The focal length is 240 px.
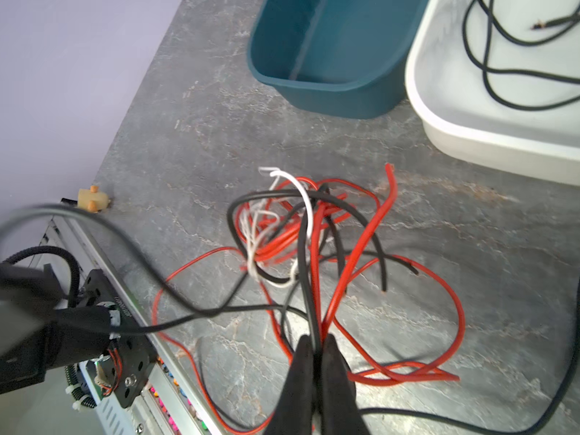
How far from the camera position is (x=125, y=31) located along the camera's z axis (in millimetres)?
484

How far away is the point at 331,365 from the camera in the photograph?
0.075 metres

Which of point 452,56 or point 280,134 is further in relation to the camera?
point 280,134

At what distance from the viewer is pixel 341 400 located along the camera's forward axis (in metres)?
0.063

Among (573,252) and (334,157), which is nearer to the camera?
(573,252)

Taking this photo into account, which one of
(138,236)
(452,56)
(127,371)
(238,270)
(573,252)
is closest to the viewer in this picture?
(573,252)

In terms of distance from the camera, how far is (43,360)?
0.285 metres

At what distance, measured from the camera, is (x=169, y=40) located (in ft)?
1.537

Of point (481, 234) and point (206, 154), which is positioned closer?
point (481, 234)

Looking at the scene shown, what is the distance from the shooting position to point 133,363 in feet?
1.080

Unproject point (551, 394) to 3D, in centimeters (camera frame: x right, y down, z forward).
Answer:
(16.3, 10.4, 13.9)

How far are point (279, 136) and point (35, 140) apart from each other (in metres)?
0.475

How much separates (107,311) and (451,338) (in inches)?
16.04

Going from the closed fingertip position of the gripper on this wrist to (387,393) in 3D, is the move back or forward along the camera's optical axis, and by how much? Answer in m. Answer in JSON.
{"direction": "forward", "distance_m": 0.091}

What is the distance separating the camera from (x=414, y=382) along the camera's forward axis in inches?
7.00

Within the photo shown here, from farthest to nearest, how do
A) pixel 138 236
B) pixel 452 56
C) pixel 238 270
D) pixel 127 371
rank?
pixel 138 236
pixel 127 371
pixel 238 270
pixel 452 56

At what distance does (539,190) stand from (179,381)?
0.388m

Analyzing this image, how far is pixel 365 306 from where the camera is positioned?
20.6cm

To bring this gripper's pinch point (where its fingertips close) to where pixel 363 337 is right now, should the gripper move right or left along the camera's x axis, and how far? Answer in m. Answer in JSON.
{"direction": "right", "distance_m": 0.054}

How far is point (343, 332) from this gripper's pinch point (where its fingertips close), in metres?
0.129

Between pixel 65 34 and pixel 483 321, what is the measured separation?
26.90 inches

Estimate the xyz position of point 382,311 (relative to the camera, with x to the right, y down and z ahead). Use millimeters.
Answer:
(78, 73, 198)

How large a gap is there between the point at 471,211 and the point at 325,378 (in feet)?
0.573

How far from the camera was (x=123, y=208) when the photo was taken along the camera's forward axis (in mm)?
432

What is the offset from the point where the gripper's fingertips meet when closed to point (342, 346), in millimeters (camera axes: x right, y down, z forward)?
(37, 57, 114)

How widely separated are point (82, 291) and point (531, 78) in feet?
1.984

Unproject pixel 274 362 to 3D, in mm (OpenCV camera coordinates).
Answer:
(-13, 130, 241)
